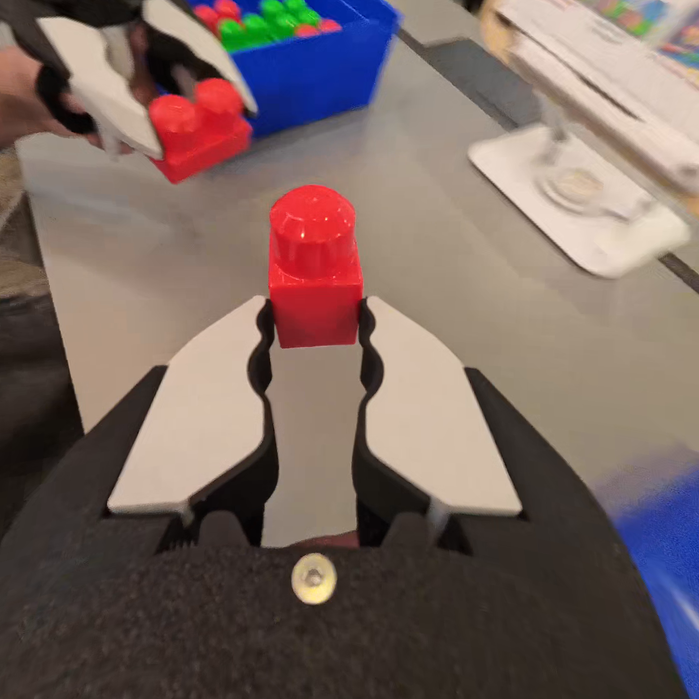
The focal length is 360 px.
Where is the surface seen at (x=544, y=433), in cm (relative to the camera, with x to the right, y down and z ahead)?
(15.7, 6.7, 31.7)

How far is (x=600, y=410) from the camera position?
333 mm

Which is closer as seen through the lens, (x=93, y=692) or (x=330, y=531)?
(x=93, y=692)

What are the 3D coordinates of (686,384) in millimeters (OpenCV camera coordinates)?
(300, 29, 357)

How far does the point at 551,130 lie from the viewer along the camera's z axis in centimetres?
45.2

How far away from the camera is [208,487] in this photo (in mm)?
64

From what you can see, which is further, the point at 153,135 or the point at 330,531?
the point at 330,531

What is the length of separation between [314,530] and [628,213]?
482 millimetres

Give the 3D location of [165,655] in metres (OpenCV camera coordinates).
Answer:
(-0.022, 0.036, 0.043)

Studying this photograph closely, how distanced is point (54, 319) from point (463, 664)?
0.475 metres

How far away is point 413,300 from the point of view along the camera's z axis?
1.163 ft

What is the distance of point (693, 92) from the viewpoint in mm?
275

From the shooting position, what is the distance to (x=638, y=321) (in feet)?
1.252

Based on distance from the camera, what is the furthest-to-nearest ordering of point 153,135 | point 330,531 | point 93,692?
point 330,531 > point 153,135 > point 93,692

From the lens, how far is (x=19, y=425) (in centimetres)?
30.7

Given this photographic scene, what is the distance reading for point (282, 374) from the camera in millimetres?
304

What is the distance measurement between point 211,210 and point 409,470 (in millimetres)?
379

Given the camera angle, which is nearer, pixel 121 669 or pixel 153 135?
pixel 121 669

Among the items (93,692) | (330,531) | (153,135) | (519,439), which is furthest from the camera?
(330,531)

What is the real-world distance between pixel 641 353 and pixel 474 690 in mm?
413

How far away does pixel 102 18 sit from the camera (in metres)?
0.201

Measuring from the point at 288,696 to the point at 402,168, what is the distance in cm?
47.8

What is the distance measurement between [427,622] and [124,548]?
45mm
